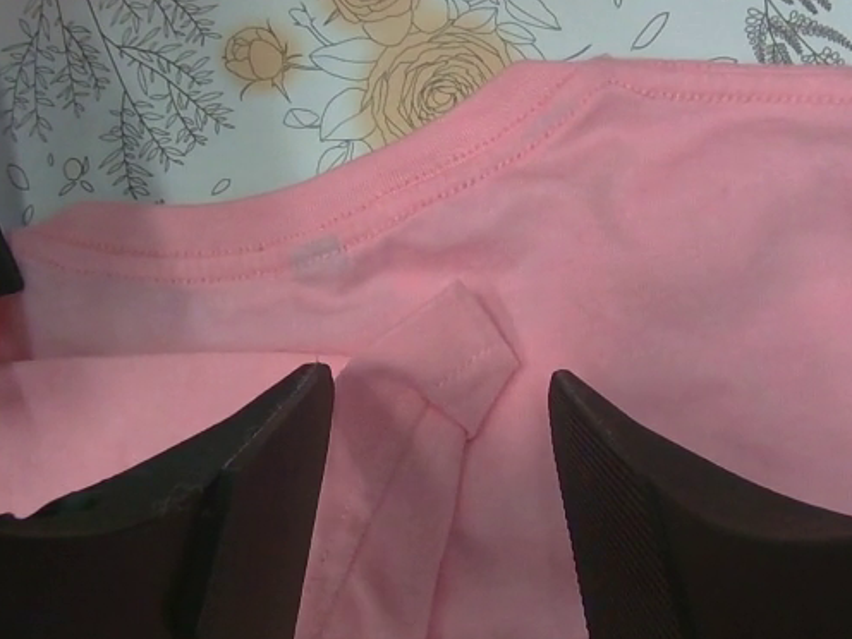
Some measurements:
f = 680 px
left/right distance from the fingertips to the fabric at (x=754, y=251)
right by 7 centimetres
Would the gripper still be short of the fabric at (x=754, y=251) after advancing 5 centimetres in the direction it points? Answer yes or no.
no
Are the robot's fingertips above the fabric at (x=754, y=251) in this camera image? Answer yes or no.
no
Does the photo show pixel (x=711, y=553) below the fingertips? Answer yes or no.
yes
